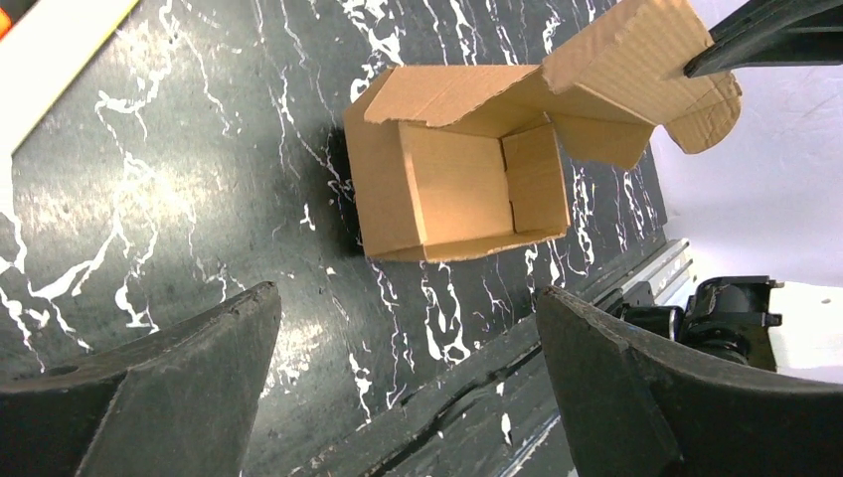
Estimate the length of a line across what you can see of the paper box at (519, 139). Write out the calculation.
Real size ≈ 22.9 cm
Edge pixels: (355, 188), (733, 76)
Size in pixels = √((733 - 355)² + (188 - 76)²) = 394 px
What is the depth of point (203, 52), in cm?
22.7
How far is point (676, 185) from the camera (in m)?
0.671
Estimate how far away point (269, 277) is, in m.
0.236
